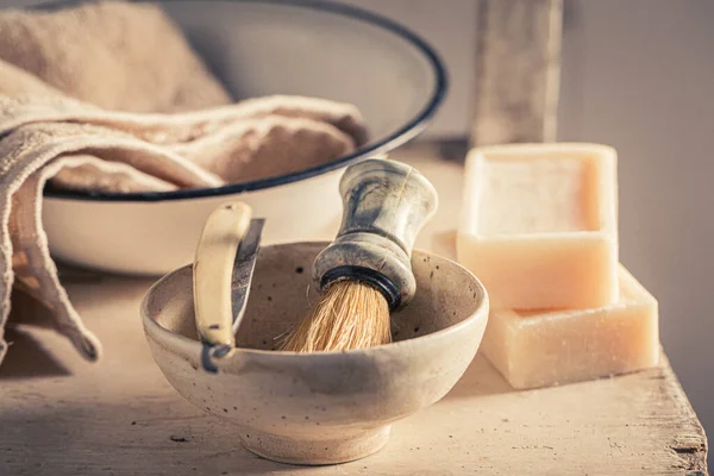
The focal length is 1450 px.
(1) Of the cream colored soap located at x=576, y=340 and the speckled ceramic bowl located at x=318, y=381, which one is farther from the camera? Return JSON.
Solution: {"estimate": "cream colored soap"}
(2) Measured from the camera, is the surface at x=262, y=132 farther than the bowl rim located at x=393, y=346? Return JSON.
Solution: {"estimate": true}
(3) Let me know the depth of the shaving brush located at x=365, y=258. Measure in mm. Return JSON.
Solution: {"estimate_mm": 565}
(4) camera to the surface at x=212, y=390 distance pls
Measure in mm. Return JSON.
Solution: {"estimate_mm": 515}
